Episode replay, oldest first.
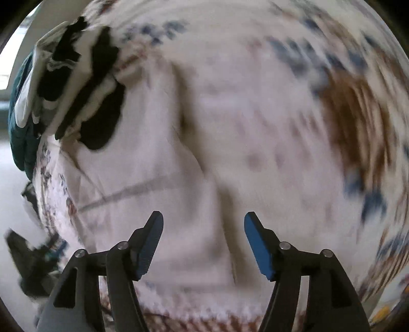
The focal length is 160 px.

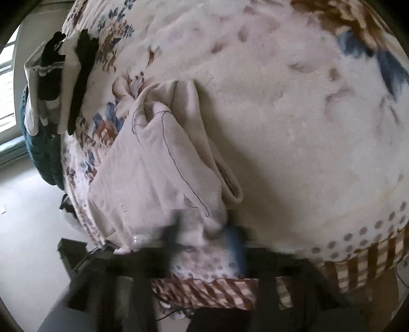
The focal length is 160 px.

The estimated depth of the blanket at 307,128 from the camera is 10 cm.
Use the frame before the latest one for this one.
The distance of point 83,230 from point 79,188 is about 10 cm.
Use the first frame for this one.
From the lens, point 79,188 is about 26 cm away.
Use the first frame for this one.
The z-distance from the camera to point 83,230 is 27 cm.
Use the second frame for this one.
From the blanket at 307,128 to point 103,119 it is 33 cm.
